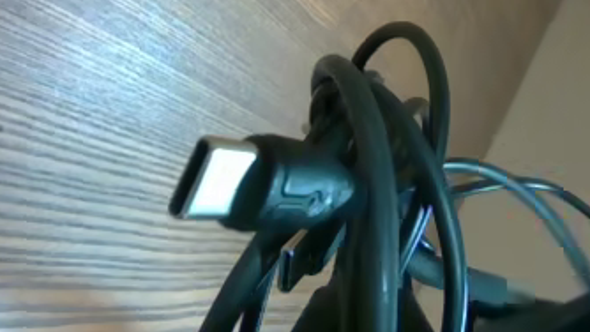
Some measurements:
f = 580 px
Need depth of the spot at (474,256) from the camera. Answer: 36.9 inches
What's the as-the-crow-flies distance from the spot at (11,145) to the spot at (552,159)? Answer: 32.6 inches
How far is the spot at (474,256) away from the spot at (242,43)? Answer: 27.3 inches
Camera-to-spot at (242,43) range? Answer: 14.7 inches
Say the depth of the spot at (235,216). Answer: 3.5 inches
